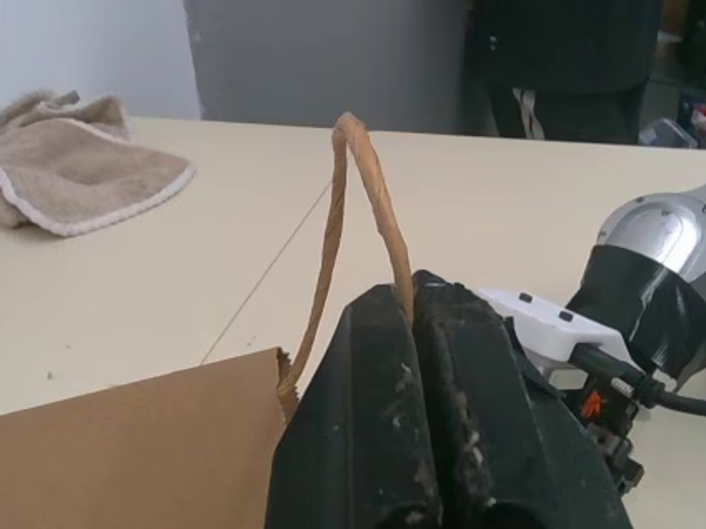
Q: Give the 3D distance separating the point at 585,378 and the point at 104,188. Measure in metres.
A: about 0.490 metres
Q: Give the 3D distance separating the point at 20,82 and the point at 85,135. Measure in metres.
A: about 0.135 metres
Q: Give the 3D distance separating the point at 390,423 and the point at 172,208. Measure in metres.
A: about 0.564 metres
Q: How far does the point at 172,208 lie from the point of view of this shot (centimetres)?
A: about 59.5 centimetres
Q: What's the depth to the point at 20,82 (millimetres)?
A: about 714 millimetres
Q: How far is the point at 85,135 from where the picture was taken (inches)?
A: about 25.8 inches
